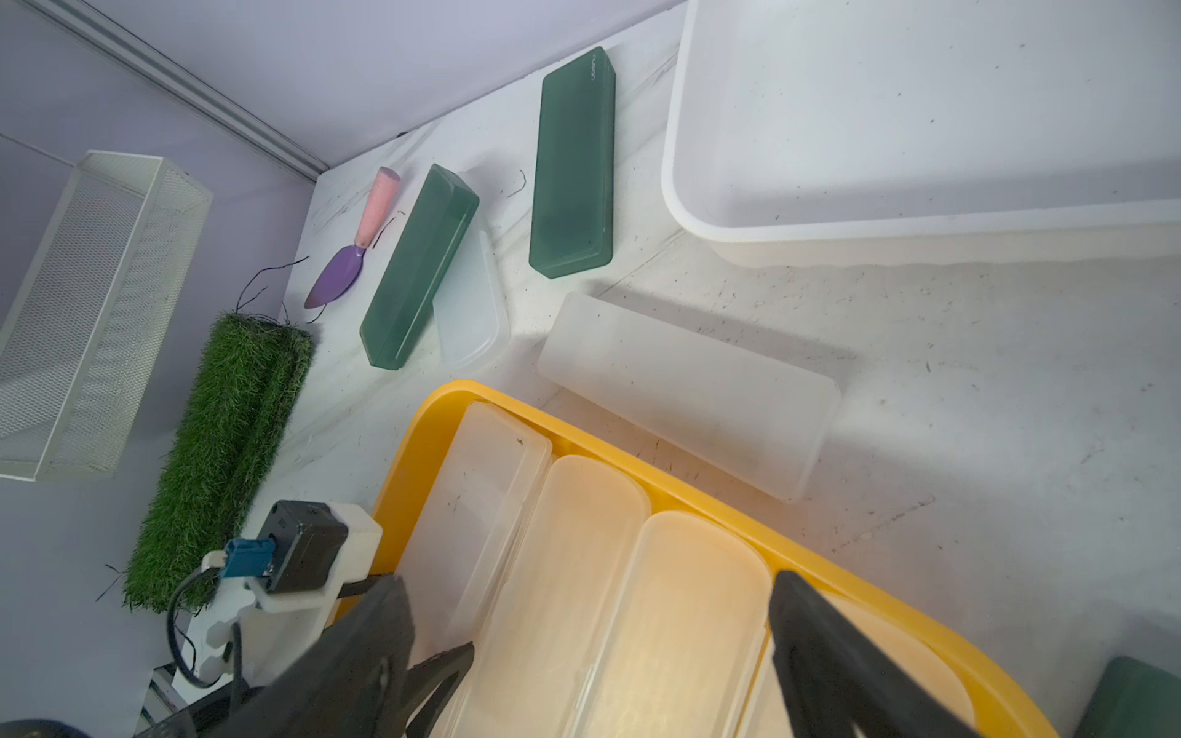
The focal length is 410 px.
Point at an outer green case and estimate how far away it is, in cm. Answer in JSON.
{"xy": [576, 131], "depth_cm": 36.6}
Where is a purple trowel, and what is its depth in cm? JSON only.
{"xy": [342, 270], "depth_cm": 55.6}
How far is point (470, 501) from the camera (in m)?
0.280
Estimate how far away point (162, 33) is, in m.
0.522
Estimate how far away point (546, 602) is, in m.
0.265
